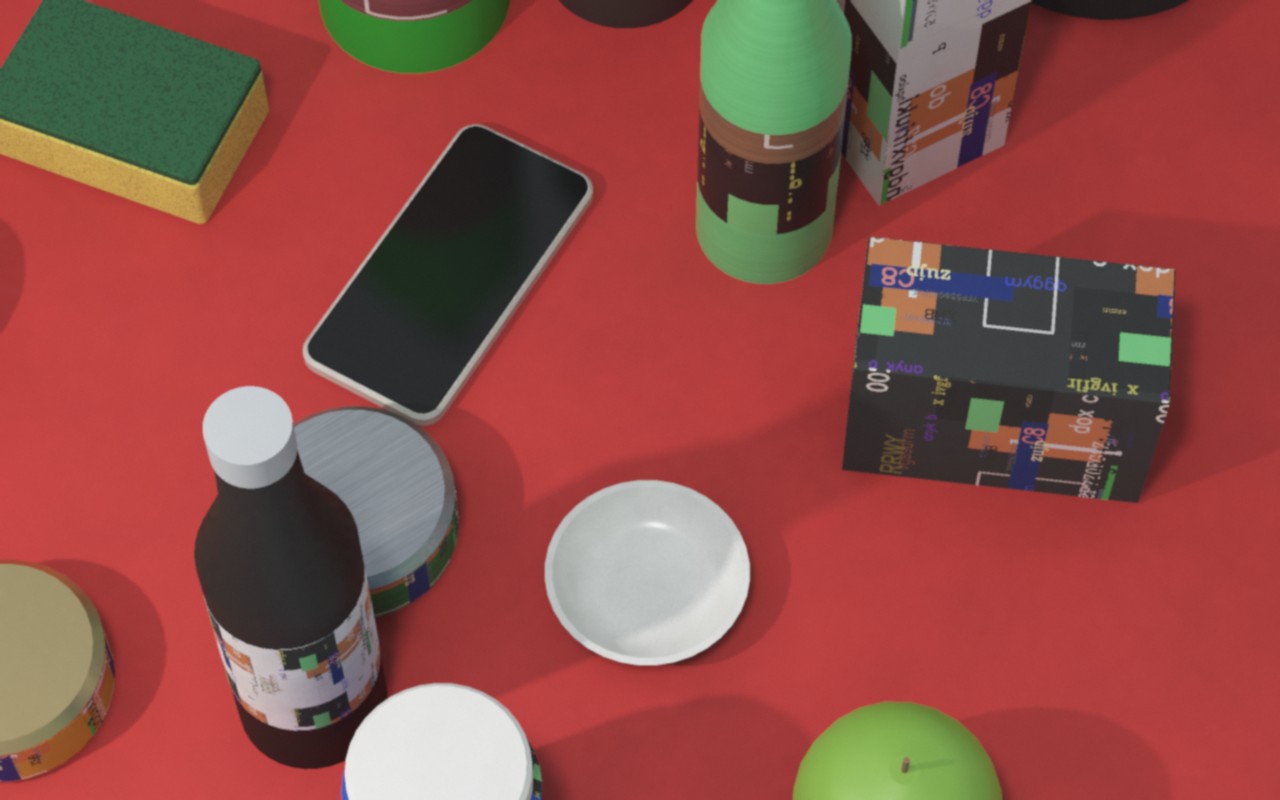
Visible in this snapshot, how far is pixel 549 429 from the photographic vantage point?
1.274m

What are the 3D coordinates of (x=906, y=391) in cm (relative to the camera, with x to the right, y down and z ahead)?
(10.6, -0.3, 119.9)

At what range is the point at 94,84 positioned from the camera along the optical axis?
131.4 cm

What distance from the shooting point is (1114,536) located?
1250 millimetres

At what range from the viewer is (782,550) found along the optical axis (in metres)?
1.247

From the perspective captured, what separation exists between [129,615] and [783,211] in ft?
1.039

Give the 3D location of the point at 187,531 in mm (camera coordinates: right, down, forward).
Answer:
(-187, 54, 1251)

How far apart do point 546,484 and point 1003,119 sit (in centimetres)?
26.1

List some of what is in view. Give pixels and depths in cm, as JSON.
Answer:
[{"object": "bottle", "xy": [285, 588], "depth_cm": 106.9}, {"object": "phone", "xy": [448, 274], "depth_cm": 130.2}]

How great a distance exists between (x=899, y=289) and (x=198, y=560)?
0.306m

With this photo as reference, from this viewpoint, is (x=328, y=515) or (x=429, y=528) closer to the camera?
(x=328, y=515)

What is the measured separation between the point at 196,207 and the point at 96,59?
80 mm

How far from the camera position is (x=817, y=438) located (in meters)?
1.272

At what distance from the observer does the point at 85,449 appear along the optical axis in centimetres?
127.0

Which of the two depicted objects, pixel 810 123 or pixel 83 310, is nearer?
pixel 810 123

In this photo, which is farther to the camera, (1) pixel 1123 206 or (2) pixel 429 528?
(1) pixel 1123 206

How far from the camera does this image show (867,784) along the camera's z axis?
112.0cm

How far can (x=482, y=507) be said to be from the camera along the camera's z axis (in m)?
1.257
